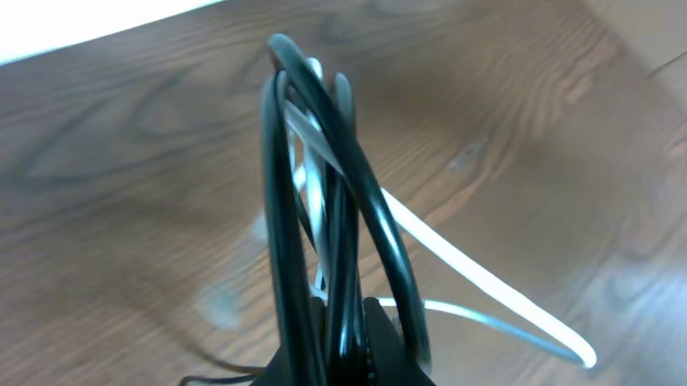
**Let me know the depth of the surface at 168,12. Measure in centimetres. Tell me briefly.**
Roughly 36.6 cm from the viewpoint.

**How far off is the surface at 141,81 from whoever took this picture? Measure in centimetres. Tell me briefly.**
33.3 cm.

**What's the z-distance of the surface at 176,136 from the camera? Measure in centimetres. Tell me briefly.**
Somewhere near 32.5 cm.

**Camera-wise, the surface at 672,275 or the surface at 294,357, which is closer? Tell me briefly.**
the surface at 294,357

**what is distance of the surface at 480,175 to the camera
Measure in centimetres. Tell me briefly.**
Somewhere near 42.6 cm.

